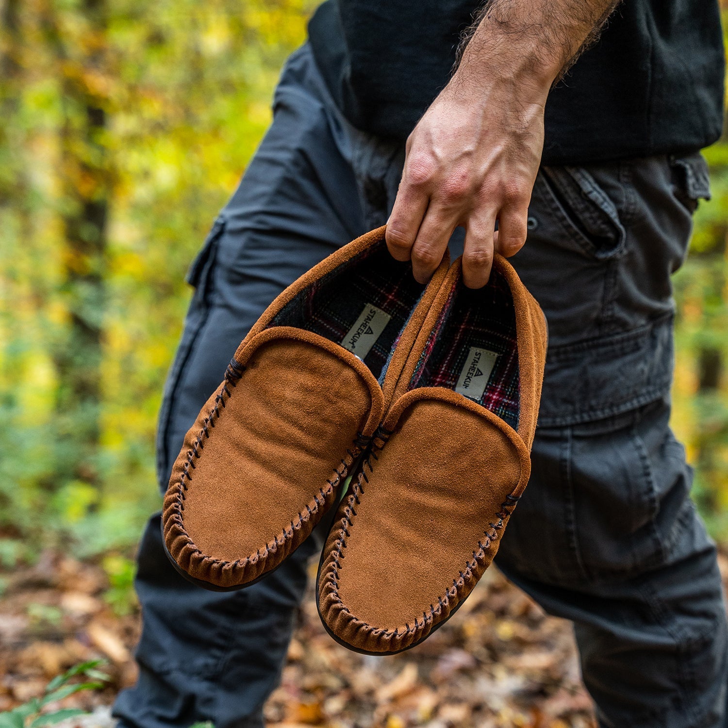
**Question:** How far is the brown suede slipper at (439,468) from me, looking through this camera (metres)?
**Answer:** 0.617

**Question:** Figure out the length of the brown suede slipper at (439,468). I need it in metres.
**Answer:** 0.257

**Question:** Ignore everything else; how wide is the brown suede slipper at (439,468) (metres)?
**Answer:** 0.099

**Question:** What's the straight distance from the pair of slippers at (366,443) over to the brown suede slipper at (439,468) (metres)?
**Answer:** 0.053

